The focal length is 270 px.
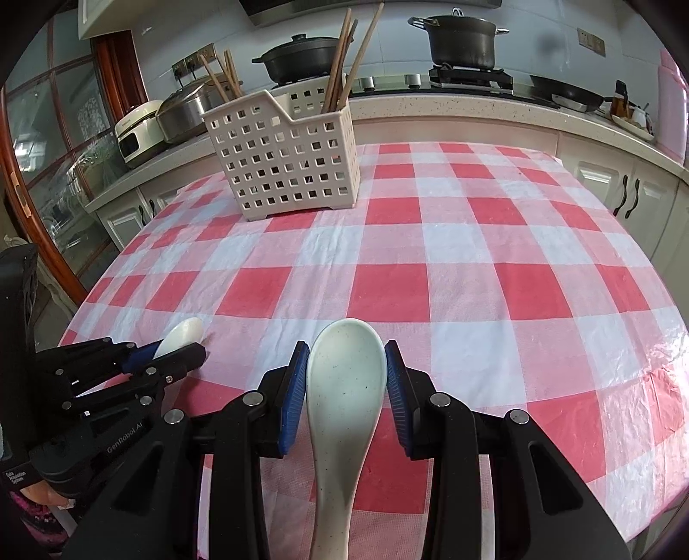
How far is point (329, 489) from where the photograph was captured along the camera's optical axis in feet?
0.286

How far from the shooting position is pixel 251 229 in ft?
0.962

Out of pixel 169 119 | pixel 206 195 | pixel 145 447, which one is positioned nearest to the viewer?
pixel 145 447

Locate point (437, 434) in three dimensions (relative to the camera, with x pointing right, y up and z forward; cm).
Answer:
(2.7, -4.5, 6.7)

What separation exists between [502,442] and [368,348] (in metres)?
0.069

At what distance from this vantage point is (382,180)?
0.330m

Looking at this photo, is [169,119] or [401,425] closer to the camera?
[401,425]

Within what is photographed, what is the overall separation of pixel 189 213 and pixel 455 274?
427mm

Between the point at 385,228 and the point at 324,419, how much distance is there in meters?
0.188

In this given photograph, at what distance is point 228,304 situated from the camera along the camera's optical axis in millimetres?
210

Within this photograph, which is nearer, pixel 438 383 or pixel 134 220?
pixel 438 383

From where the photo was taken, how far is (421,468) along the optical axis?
104 millimetres

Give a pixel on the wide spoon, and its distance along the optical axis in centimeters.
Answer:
(345, 388), 10.9 centimeters

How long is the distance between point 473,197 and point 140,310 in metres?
0.395

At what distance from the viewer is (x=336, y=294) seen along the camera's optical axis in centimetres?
19.7

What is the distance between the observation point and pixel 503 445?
0.196 feet

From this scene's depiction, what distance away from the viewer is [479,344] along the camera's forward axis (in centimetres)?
14.6

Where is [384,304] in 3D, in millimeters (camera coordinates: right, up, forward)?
(27, -13, 182)
